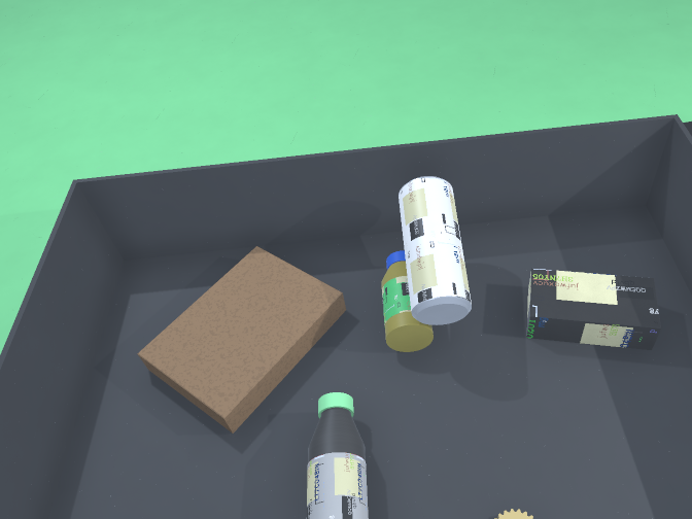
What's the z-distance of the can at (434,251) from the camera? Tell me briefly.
The depth of the can at (434,251) is 53.0cm.
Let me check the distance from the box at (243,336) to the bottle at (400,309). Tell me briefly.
Taking depth into account, the box at (243,336) and the bottle at (400,309) are 14.9cm apart.
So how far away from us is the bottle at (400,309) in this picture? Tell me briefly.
Looking through the camera, the bottle at (400,309) is about 55.8cm away.
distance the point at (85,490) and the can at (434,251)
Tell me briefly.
The straight-line distance between the point at (85,490) and the can at (434,251) is 35.8cm.
